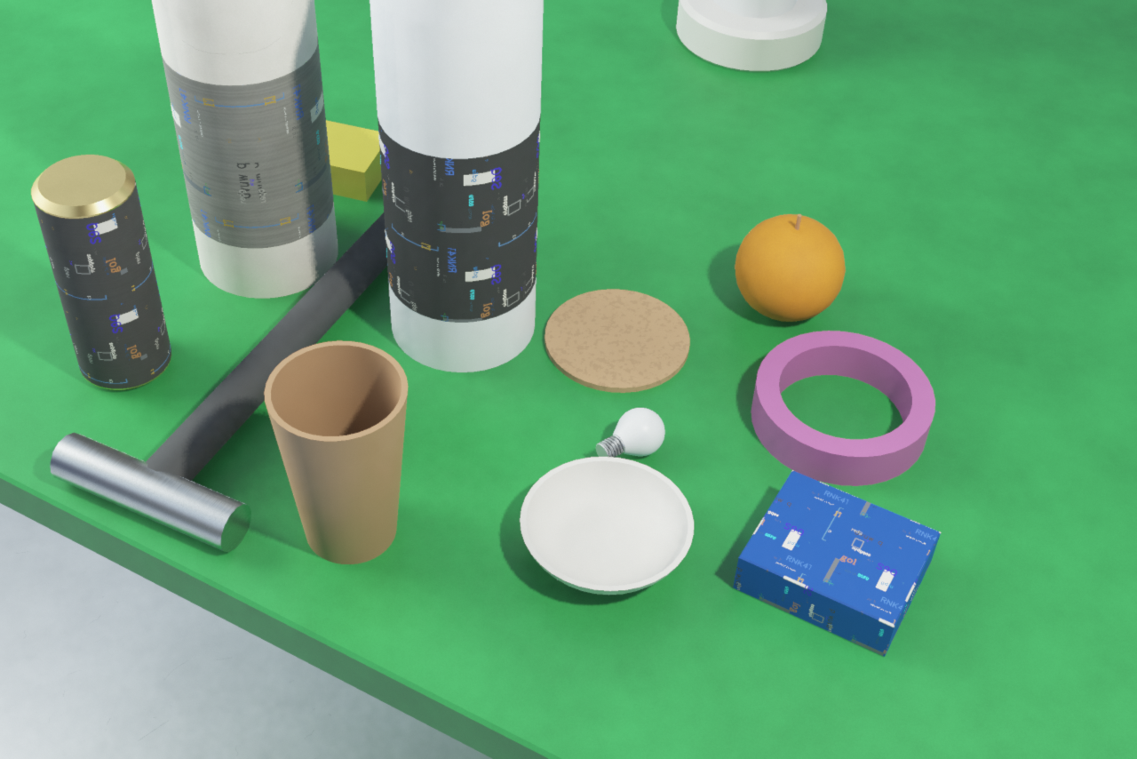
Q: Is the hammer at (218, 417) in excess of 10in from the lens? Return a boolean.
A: true
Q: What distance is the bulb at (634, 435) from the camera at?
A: approx. 31.6in
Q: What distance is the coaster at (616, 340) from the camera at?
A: approx. 34.8in
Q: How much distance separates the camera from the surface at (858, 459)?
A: approx. 31.3in
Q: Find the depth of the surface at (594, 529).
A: approx. 30.6in
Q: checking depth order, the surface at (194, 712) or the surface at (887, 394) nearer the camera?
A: the surface at (887, 394)
